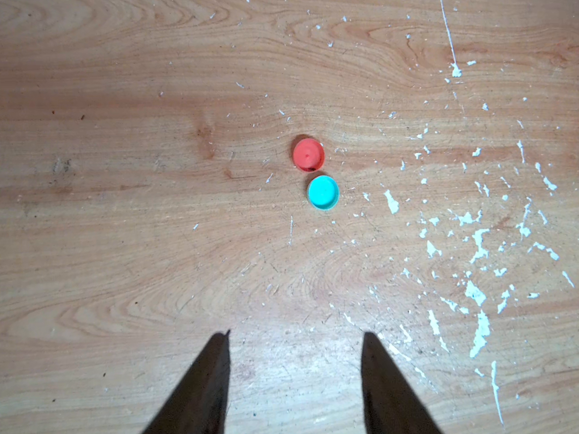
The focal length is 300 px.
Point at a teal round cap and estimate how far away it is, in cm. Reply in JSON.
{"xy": [324, 192], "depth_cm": 24.9}
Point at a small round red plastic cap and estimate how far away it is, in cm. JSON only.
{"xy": [309, 155], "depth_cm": 25.0}
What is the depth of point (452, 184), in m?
0.279
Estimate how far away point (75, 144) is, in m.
0.219
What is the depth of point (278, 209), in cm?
24.4
